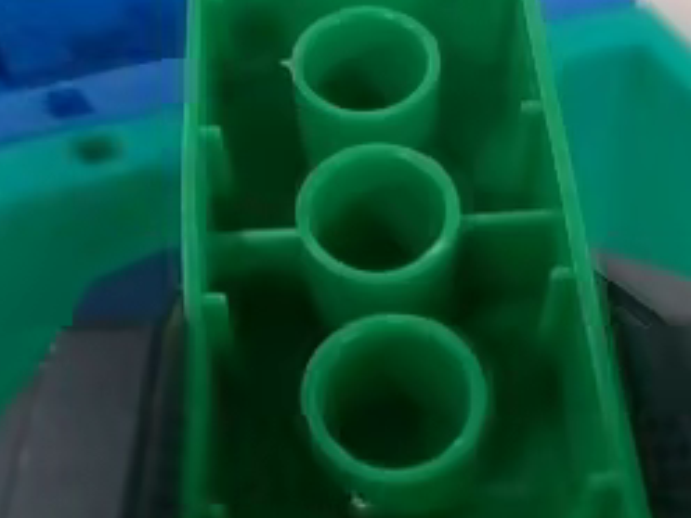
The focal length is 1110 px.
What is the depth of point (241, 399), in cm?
8.2
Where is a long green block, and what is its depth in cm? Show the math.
Location: (397, 332)
Opposite edges: (184, 285), (587, 258)
Size in pixels = √((587 − 184)² + (285 − 258)²) = 404 px
Real size ≈ 2.8 cm
Depth = focal length × real size ÷ size in pixels = 1110 × 2.8 ÷ 404 = 7.7 cm
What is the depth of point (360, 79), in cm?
9.5
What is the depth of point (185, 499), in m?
0.069
